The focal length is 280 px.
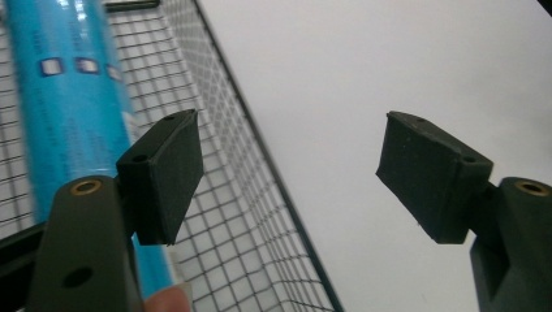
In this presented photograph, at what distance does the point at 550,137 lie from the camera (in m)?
0.34

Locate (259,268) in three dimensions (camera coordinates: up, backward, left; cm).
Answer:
(-7.7, -19.4, 1.1)

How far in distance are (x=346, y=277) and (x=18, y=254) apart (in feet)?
0.64

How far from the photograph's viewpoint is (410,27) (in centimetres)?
35.8

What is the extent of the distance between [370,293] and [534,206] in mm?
170

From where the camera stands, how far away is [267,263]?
0.646 ft

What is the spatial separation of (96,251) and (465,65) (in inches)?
16.97

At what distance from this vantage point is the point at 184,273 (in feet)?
0.58

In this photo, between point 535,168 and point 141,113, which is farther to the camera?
point 535,168

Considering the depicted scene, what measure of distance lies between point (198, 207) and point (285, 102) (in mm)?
122

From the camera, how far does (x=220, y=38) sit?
266mm

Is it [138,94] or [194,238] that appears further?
[138,94]

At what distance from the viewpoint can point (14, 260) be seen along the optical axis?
0.07 meters

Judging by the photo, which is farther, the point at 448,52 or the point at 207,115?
the point at 448,52

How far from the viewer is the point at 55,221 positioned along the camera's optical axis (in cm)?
6.1

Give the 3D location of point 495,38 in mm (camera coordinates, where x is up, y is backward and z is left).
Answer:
(171, -405, -317)

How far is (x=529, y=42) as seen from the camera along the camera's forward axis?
427 millimetres
